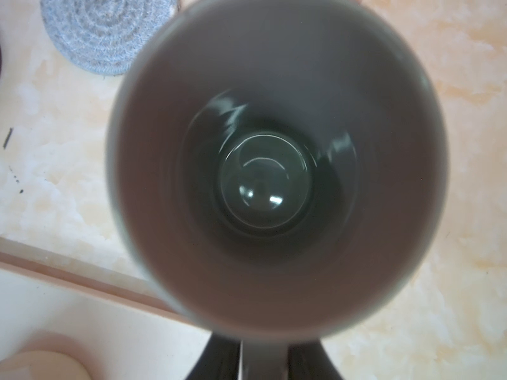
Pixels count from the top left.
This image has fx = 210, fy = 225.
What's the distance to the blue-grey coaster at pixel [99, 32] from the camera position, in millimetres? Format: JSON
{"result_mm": 166}
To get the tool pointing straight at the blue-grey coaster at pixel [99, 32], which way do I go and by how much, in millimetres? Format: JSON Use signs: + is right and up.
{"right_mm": -124, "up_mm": 109}
